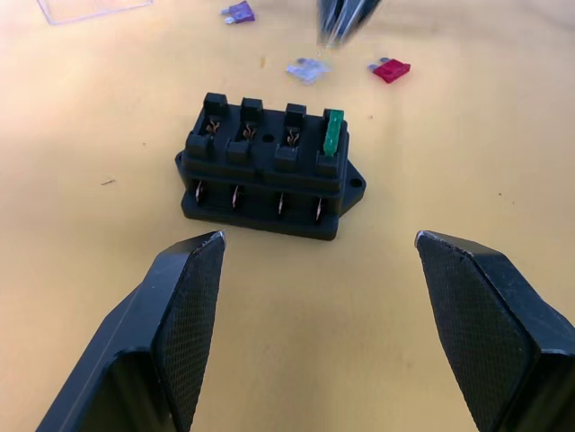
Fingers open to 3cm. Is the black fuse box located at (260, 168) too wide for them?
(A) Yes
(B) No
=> A
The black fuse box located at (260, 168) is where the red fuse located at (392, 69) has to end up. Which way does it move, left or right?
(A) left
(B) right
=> A
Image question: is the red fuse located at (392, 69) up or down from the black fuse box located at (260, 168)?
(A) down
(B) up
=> B
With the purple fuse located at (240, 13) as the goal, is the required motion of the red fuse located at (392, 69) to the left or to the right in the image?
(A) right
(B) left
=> B
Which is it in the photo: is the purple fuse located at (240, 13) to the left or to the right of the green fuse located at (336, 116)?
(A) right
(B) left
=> B
